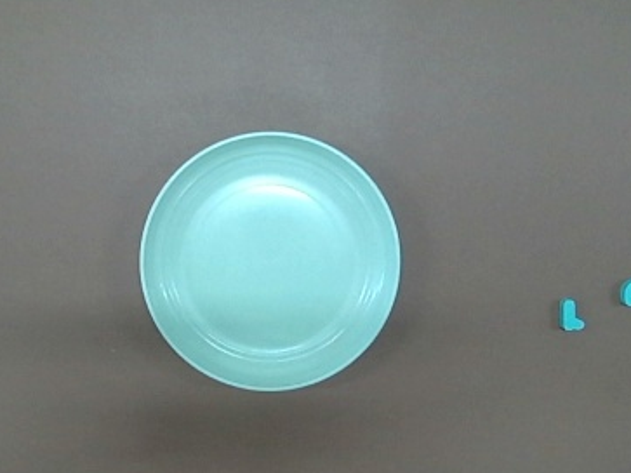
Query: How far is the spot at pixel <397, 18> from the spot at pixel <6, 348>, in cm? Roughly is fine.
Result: 40 cm
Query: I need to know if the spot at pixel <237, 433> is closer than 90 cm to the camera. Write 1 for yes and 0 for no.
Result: 1
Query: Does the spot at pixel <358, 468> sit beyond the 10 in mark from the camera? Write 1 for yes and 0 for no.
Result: 1
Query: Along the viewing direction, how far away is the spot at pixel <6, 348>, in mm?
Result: 520 mm
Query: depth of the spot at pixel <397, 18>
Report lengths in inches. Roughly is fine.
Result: 21 in
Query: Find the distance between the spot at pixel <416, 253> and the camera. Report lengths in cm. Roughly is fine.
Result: 55 cm
